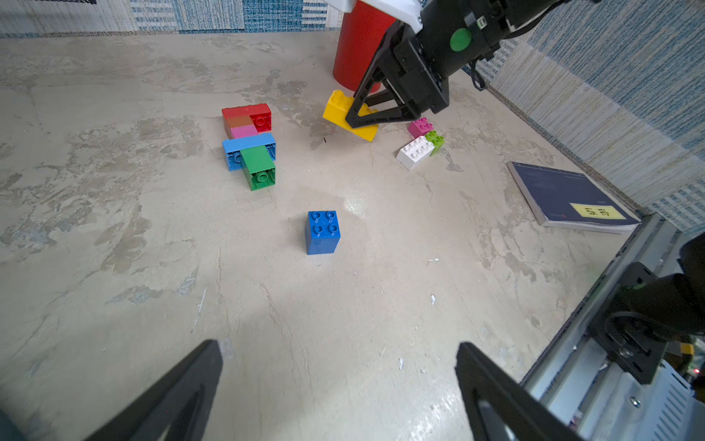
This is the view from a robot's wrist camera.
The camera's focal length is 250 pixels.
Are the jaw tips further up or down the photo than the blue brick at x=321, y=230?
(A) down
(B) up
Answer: A
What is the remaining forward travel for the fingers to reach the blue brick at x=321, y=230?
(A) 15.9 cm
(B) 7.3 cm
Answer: A
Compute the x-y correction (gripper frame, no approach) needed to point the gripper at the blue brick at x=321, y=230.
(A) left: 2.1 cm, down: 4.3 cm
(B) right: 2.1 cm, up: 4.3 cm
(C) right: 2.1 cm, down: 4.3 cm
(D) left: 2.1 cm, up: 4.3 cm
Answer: A
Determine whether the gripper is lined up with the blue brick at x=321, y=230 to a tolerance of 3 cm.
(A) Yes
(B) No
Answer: B
